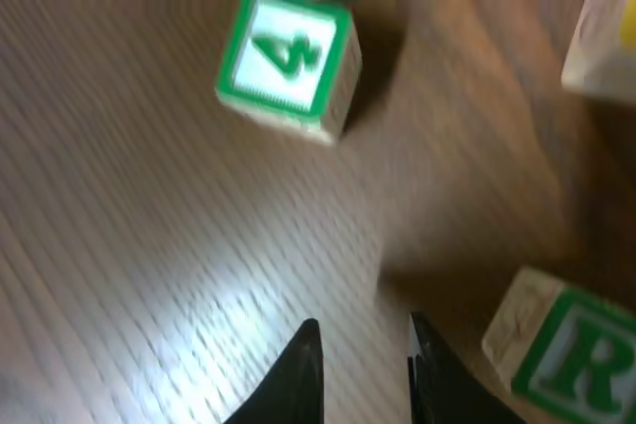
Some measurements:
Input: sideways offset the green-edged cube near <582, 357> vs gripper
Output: 5.4 cm to the right.
